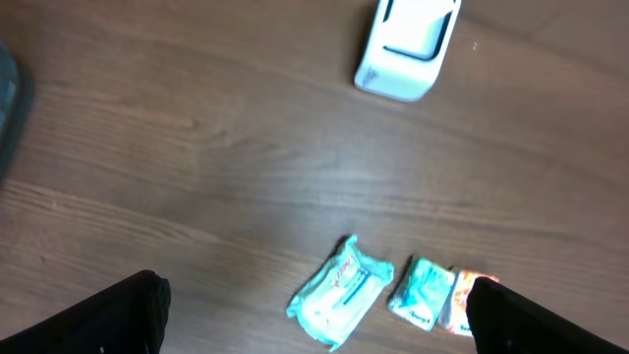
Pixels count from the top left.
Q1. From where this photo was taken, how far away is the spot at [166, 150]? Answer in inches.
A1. About 15 inches.

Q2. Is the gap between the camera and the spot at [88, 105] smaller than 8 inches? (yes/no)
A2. No.

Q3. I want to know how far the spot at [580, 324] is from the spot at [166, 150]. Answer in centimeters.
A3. About 59 centimeters.

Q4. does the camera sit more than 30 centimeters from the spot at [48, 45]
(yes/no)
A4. Yes.

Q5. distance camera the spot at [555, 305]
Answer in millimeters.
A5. About 430 millimeters.

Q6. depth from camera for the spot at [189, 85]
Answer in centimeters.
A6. About 39 centimeters.

